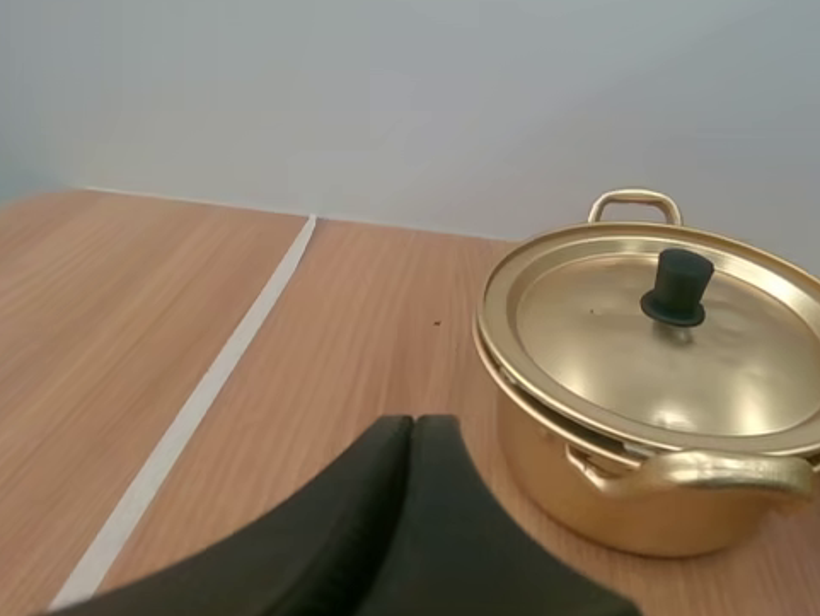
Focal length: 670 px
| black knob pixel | x=679, y=287 |
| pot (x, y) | x=675, y=398 |
